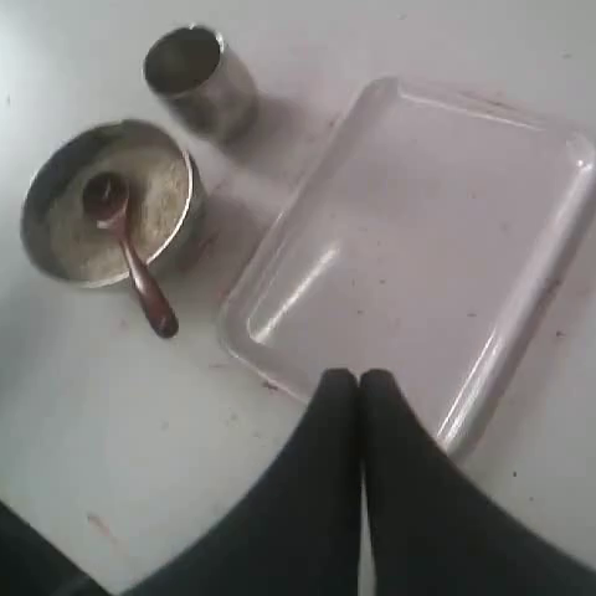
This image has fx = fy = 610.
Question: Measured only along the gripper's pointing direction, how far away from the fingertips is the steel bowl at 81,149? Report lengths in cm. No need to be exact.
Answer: 39 cm

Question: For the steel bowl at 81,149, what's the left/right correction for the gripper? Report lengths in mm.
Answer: left 204 mm

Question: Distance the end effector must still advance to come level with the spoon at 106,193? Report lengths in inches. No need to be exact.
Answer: 15 in

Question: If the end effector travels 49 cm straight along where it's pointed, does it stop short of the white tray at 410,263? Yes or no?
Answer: no

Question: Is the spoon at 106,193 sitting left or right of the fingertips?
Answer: left

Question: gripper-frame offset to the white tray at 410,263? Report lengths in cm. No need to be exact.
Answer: right 5 cm, down 8 cm, forward 32 cm

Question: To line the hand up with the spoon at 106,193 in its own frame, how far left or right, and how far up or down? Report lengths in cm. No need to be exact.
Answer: left 18 cm, down 4 cm

